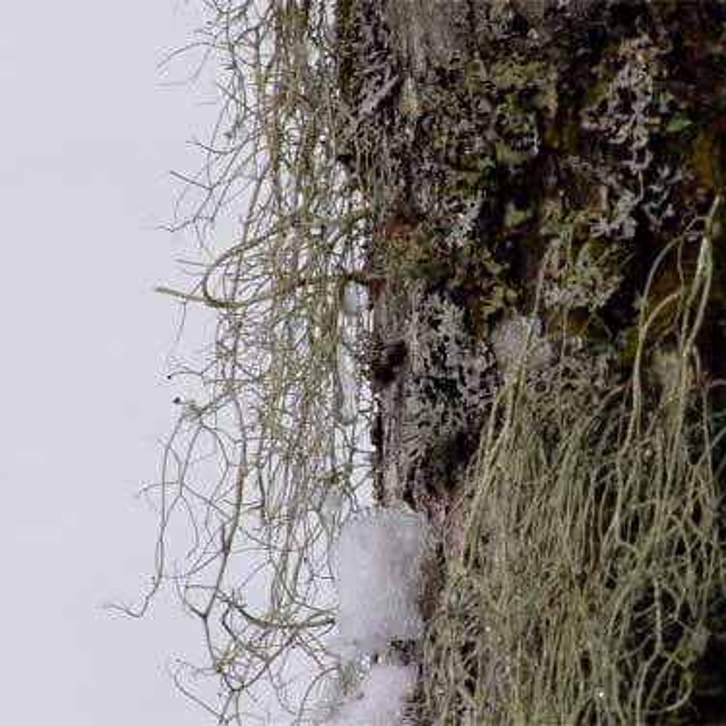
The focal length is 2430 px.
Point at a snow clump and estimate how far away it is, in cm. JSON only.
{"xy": [380, 579], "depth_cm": 58.2}
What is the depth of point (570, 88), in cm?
53.6
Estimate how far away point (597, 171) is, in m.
0.533
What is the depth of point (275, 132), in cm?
64.7
